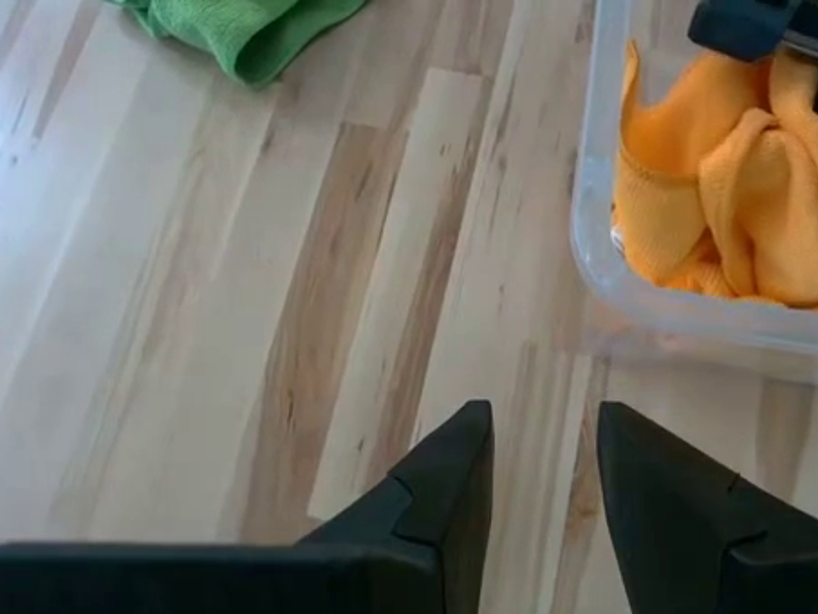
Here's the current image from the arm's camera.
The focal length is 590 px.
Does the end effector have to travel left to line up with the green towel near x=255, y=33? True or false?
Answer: True
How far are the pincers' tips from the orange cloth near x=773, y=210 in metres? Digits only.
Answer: 0.179
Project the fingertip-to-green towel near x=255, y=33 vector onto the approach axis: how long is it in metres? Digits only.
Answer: 0.304
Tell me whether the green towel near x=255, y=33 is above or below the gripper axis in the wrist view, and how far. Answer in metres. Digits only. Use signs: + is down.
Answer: -0.106
